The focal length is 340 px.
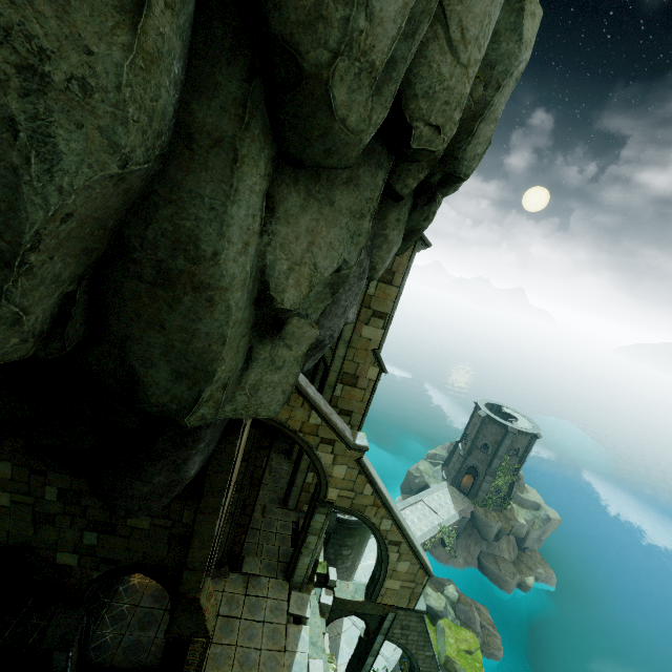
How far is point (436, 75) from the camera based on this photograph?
4625mm

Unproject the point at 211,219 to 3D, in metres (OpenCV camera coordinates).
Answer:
(-1.49, -1.39, 4.03)

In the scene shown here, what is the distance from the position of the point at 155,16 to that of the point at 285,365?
4.83m

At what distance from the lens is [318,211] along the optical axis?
17.0 ft

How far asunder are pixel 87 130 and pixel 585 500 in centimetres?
9384

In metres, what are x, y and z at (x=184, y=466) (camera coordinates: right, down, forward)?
(-3.21, 2.77, 7.12)

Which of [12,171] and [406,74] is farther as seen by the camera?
[406,74]

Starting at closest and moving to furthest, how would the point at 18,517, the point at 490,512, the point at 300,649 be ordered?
the point at 18,517, the point at 300,649, the point at 490,512

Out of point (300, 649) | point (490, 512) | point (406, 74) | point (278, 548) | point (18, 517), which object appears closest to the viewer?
point (406, 74)

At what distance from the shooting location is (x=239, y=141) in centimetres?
387

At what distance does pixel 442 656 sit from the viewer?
2383 centimetres

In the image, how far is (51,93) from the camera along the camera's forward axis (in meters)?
2.42

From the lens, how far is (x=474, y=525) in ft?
119

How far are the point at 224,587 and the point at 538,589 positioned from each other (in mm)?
42156

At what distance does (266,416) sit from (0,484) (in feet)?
22.8

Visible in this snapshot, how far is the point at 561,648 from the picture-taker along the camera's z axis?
3678 centimetres

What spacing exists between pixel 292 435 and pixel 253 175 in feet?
33.5

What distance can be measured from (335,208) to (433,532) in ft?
112

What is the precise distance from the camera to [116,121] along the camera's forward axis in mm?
2705

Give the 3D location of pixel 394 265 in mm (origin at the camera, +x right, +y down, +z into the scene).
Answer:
(2644, -3215, 15242)

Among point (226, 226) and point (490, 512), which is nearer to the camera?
point (226, 226)

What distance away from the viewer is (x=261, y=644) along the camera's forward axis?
12344mm
